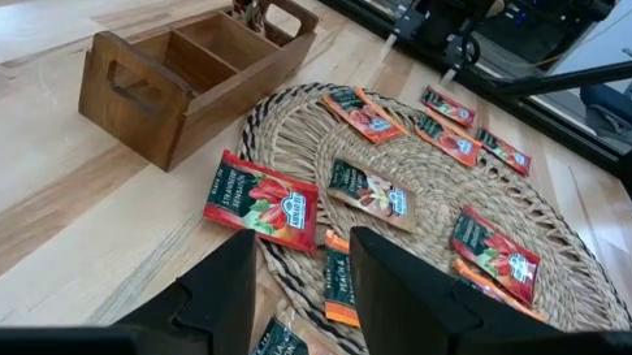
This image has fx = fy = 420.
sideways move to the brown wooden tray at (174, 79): left 7 cm
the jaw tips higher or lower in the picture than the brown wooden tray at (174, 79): lower
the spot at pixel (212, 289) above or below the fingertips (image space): below
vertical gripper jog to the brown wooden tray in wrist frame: up 2 cm
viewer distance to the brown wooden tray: 25 cm
